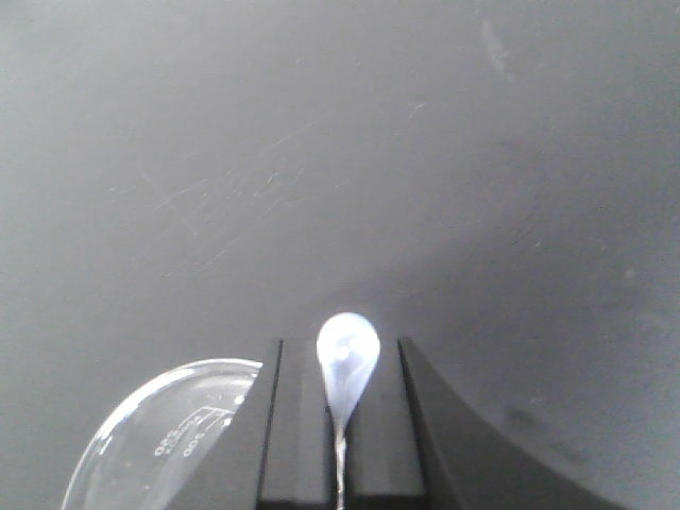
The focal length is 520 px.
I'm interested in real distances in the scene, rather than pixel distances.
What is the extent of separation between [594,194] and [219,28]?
25.4 cm

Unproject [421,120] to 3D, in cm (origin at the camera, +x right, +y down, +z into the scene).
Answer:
(4.6, -6.6, 29.2)

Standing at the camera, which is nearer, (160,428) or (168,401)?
(160,428)

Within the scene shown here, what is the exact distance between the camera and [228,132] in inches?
11.86

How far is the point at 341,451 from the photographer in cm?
8.6

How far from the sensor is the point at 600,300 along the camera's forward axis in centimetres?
22.8

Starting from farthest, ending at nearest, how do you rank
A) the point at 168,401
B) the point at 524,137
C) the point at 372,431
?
the point at 524,137 → the point at 168,401 → the point at 372,431

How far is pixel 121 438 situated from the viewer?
7.31 inches

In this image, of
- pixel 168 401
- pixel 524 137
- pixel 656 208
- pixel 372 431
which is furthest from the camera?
pixel 524 137

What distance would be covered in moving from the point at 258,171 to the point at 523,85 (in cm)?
15.2

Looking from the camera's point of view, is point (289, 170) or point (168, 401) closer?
point (168, 401)

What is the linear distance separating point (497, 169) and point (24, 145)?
299 mm

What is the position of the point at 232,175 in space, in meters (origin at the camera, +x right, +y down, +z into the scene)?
(-0.058, -0.034, 0.287)

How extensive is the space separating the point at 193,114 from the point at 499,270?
198mm

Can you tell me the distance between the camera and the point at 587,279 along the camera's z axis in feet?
0.767

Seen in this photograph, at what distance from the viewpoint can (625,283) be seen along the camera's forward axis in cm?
23.2

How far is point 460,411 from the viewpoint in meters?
0.082

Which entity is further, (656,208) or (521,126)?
(521,126)

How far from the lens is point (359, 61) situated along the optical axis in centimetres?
31.3

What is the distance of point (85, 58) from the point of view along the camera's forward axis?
36.3cm

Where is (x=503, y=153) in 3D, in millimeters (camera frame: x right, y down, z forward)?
(86, -44, 273)

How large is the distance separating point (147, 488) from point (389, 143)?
0.199m

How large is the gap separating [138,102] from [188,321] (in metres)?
0.154
